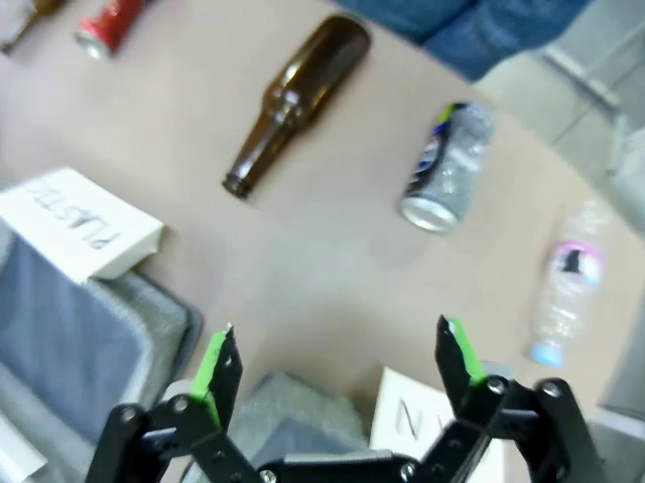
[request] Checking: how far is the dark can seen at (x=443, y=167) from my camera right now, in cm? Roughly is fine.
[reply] 29 cm
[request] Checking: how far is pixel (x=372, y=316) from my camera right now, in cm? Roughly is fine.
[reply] 32 cm
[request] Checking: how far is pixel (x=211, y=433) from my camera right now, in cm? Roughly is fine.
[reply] 9 cm
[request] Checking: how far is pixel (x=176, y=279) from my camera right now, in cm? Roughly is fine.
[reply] 31 cm
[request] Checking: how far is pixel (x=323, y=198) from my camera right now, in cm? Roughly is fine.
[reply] 32 cm
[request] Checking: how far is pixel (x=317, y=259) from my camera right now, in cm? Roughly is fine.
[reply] 32 cm
